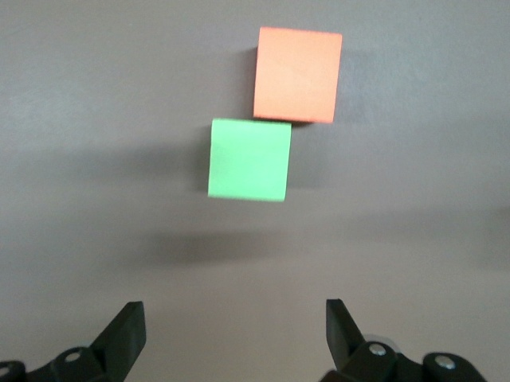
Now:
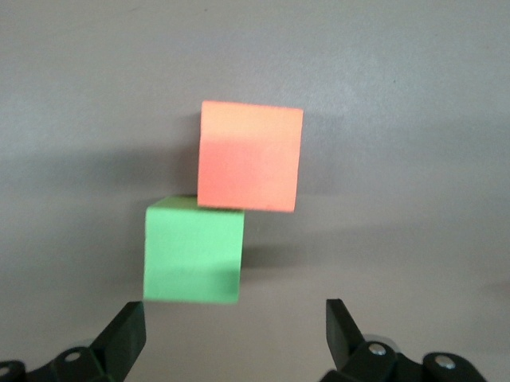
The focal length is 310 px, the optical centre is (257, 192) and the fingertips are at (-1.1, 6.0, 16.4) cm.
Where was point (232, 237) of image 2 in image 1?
[281, 145]
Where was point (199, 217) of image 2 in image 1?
[255, 126]
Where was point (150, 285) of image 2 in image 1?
[213, 184]
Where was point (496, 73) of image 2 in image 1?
out of view
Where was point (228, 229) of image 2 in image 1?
[278, 137]
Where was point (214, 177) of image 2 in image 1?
[268, 92]
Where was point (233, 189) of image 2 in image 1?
[284, 102]
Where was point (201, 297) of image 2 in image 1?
[254, 194]
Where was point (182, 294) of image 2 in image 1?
[240, 190]
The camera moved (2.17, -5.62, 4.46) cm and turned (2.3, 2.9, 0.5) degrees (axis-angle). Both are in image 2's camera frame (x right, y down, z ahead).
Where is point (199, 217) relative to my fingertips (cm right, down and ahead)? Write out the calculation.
Same point in image 1: (255, 126)
Lens distortion: small
With the camera's turn undone = (255, 126) rotated by (-2.3, -2.9, -0.5) degrees = (239, 139)
Shift in y = 139 - 217 = -78 px
Pixels from centre = 139 - 192 = -53 px
Depth = (focal length × move down - pixels from centre × move ahead) / shift = (310 × (-5.62) - (-53) × 4.46) / (-78) = (-1742.2 - (-236.38)) / (-78) = -1505.82 / (-78) = 19.3 cm
Right of the camera = (x - centre x) × depth / focal length = (199 - 257) × 19.3 / 310 = -3.6 cm
Down from the camera = (y - centre y) × depth / focal length = (217 - 192) × 19.3 / 310 = 1.6 cm
From the fingertips = (right, down, depth) - fingertips = (-3.6, 1.6, 19.3) - (-1.1, 6.0, 16.4) = (-2.5, -4.4, 2.9) cm
Would the fingertips close on that exact spot? no
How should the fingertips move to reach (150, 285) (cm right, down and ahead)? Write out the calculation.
Same point in image 1: (213, 184)
Lens distortion: small
With the camera's turn undone = (213, 184) rotated by (-2.3, -2.9, -0.5) degrees = (197, 197)
Shift in y = 197 - 285 = -88 px
Pixels from centre = 197 - 192 = 5 px
Depth = (focal length × move down - pixels from centre × move ahead) / shift = (310 × (-5.62) - 5 × 4.46) / (-88) = (-1742.2 - 22.3) / (-88) = -1764.5 / (-88) = 20.1 cm
Right of the camera = (x - centre x) × depth / focal length = (150 - 257) × 20.1 / 310 = -6.9 cm
Down from the camera = (y - centre y) × depth / focal length = (285 - 192) × 20.1 / 310 = 6.0 cm
From the fingertips = (right, down, depth) - fingertips = (-6.9, 6.0, 20.1) - (-1.1, 6.0, 16.4) = (-5.8, 0.0, 3.7) cm
Would the fingertips close on that exact spot? no
